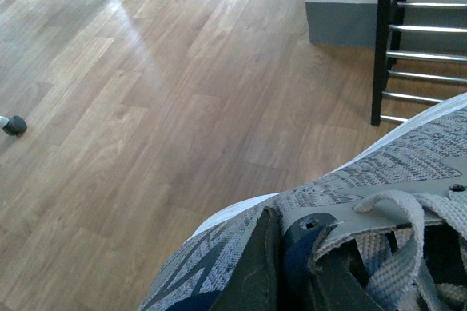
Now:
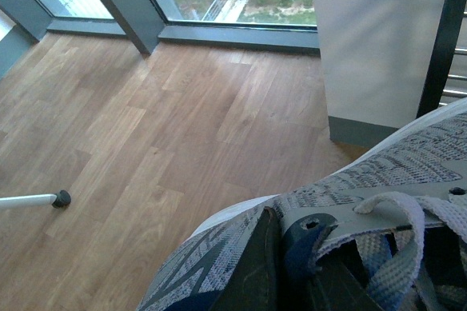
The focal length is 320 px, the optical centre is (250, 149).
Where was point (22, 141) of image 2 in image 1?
hidden
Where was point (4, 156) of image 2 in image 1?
out of view
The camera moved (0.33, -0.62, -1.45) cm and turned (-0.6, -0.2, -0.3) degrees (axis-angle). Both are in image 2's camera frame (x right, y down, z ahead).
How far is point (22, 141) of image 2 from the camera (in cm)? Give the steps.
Match in image 1: hidden, so can't triangulate
Depth ≈ 130.4 cm
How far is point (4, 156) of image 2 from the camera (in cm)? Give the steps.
Match in image 1: out of view, so can't triangulate
Depth ≈ 128.6 cm
